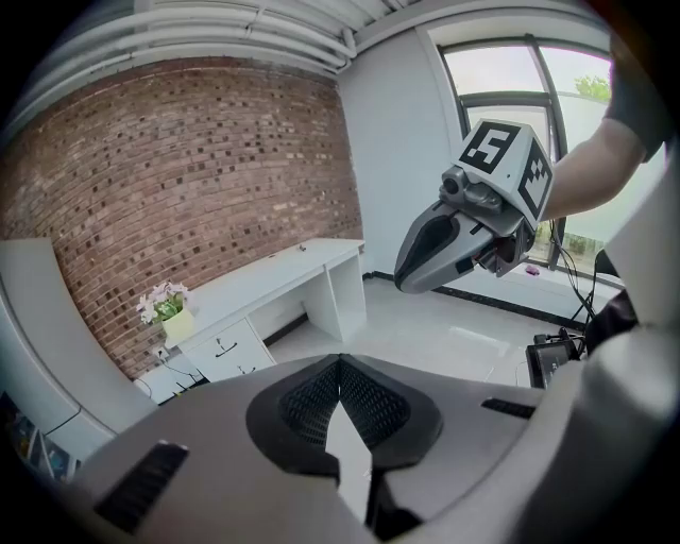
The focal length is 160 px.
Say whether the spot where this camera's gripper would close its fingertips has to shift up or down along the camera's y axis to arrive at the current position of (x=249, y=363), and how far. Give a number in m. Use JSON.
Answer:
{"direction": "down", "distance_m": 0.420}

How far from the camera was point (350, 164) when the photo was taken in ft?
5.52

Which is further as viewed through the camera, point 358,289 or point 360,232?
point 360,232

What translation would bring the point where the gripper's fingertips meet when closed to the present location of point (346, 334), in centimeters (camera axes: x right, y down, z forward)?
(4.9, 46.1, 118.7)

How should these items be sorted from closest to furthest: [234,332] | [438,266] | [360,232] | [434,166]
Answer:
[438,266] → [234,332] → [434,166] → [360,232]

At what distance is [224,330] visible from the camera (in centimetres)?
61.1

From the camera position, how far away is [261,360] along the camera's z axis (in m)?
0.76

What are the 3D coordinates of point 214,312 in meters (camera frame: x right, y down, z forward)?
(-0.546, 0.174, 0.584)

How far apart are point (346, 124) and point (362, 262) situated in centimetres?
175.1

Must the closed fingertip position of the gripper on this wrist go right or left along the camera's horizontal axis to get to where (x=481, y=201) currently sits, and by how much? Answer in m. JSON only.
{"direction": "right", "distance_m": 0.120}

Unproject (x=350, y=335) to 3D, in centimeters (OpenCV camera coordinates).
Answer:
(8.6, 53.8, 133.1)

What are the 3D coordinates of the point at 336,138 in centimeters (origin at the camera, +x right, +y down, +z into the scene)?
(-4.2, -148.5, 147.4)

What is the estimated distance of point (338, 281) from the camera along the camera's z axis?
1.39 m

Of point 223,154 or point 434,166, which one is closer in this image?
point 223,154

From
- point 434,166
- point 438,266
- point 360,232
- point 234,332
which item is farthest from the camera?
point 360,232

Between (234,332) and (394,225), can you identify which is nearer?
(234,332)

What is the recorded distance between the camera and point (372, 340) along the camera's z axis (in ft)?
4.11

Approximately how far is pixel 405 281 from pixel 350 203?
1854 mm

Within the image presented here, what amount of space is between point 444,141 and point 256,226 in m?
1.79

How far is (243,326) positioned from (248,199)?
0.94 m

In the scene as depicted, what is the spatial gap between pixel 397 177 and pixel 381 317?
142.7 centimetres

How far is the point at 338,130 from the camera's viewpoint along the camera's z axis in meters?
1.46

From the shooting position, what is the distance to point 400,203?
1589 mm

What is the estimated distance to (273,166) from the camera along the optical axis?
1.13 m

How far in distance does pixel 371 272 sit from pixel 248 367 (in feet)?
5.99

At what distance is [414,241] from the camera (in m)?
0.17

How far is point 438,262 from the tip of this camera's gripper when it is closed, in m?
0.11
